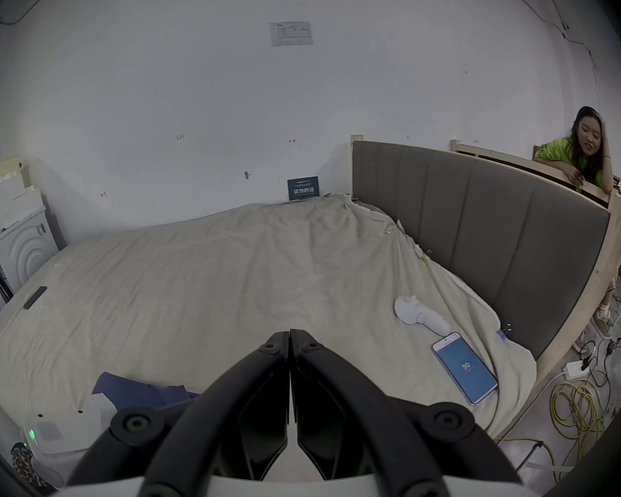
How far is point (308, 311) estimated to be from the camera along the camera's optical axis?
0.479 metres

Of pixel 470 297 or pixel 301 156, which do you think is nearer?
pixel 470 297

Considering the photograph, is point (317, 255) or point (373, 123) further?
point (373, 123)

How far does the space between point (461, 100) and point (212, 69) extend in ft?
5.569

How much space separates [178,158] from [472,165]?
1301 mm

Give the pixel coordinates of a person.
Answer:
(581,156)

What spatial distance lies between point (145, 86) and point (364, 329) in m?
1.504

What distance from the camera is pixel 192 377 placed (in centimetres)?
33.2

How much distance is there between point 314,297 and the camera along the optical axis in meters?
0.512

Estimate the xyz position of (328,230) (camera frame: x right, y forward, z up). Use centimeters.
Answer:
(6.5, 79.4, 6.5)

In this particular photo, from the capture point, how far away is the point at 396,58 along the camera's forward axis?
95.5cm

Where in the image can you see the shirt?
(139, 390)

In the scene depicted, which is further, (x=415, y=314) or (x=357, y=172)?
(x=357, y=172)

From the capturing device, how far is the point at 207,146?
101.8 centimetres

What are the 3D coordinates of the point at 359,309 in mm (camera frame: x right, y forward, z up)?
(110, 469, -134)

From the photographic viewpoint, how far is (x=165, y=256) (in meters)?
0.719

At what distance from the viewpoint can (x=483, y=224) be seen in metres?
0.382

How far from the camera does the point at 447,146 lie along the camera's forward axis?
1.292m

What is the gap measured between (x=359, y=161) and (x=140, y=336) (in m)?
1.116

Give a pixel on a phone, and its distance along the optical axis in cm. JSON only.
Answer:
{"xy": [463, 368], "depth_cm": 30.4}
